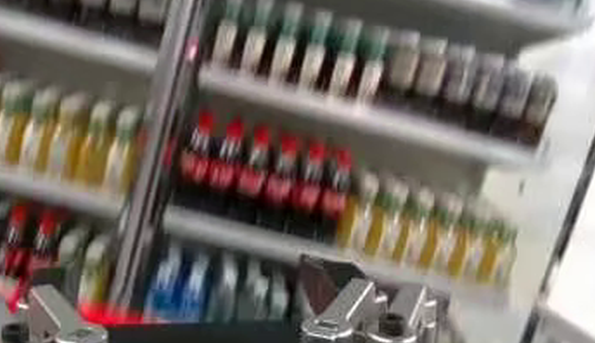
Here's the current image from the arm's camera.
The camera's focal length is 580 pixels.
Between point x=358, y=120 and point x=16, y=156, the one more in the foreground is point x=16, y=156.
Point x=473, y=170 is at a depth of 1.5 metres.
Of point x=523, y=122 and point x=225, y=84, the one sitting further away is point x=523, y=122.
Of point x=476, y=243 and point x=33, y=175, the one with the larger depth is point x=476, y=243.
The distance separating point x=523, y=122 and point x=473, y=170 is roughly 0.2 metres.
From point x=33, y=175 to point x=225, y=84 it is 0.4 metres.
